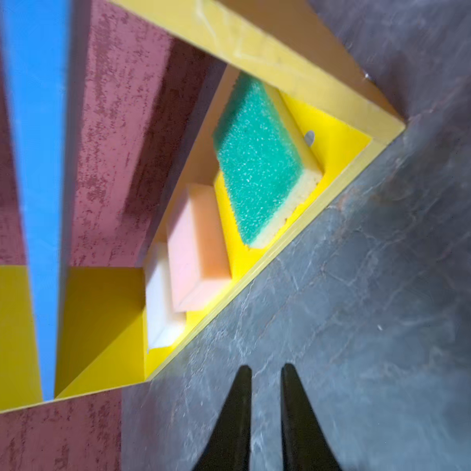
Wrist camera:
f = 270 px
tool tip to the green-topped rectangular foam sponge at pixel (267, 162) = 11.3 cm
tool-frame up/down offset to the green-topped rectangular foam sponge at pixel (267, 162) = 4.8 cm up
